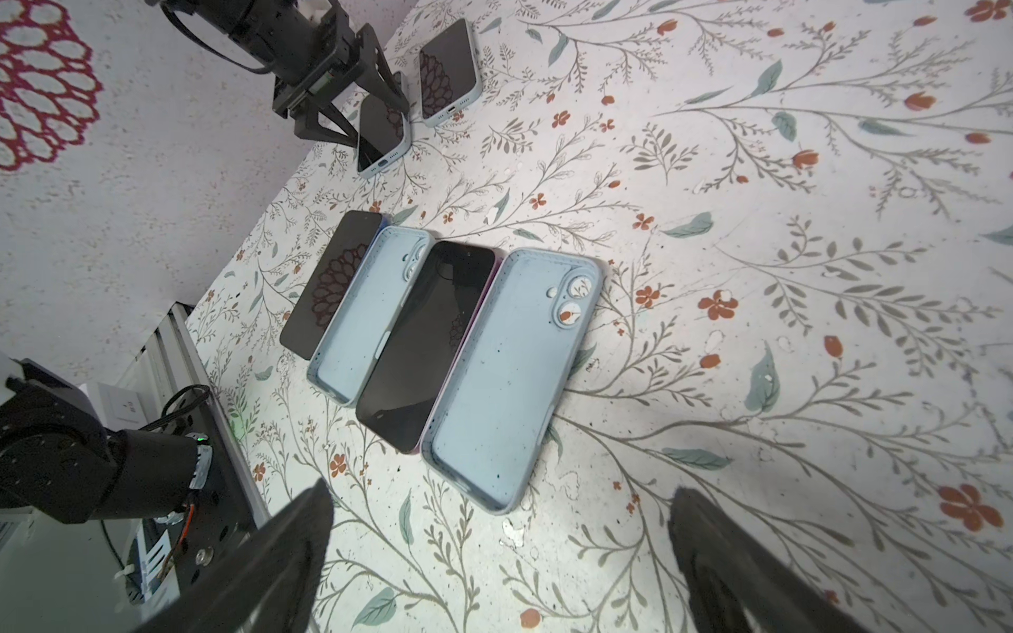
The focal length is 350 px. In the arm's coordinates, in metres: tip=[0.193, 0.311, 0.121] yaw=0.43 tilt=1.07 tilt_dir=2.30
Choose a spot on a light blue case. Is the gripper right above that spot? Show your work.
Light blue case: at (494, 407)
Where the gripper would land: (601, 517)
Offset right in the picture ≈ -0.057 m
Offset up in the picture ≈ 0.057 m
Picture right, in the arm's axes = (cos(yaw), sin(yaw)) = (cos(0.43), sin(0.43)) = (0.909, 0.417)
Picture up, in the arm's axes = (-sin(yaw), cos(yaw)) = (-0.417, 0.909)
Move = offset right * picture right + offset up * picture up = -0.057 * (0.909, 0.417) + 0.057 * (-0.417, 0.909) = (-0.076, 0.028) m
Goal = tip + move = (0.193, 0.311) + (-0.076, 0.028) = (0.117, 0.339) m
Distance to move = sqrt((-0.076)^2 + 0.028^2) = 0.081 m
Lined up (within 0.02 m)? 0.081 >= 0.02, so no
